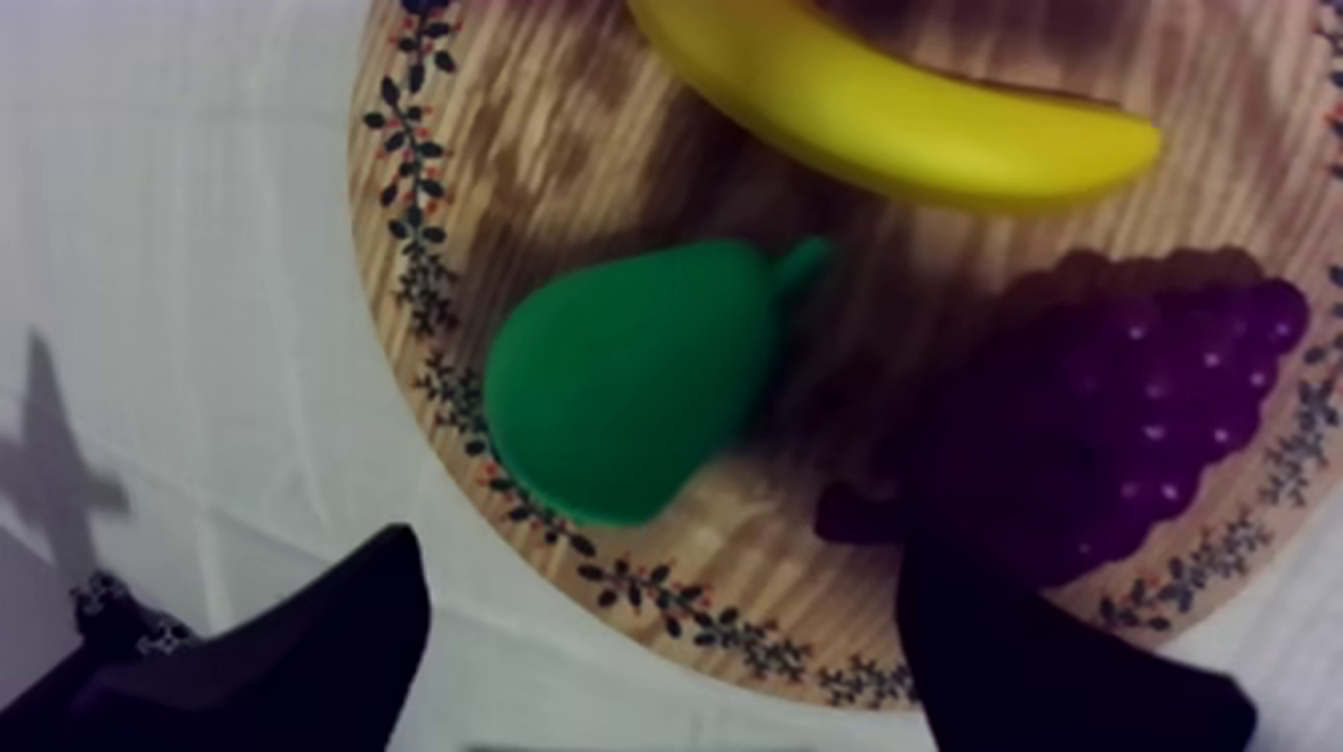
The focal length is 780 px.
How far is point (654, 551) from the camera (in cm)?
23.3
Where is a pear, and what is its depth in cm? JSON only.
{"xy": [630, 381], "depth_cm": 17.0}
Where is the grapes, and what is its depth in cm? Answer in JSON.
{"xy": [1140, 401], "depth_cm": 14.4}
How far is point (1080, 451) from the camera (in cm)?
14.8
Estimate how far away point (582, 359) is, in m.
0.170
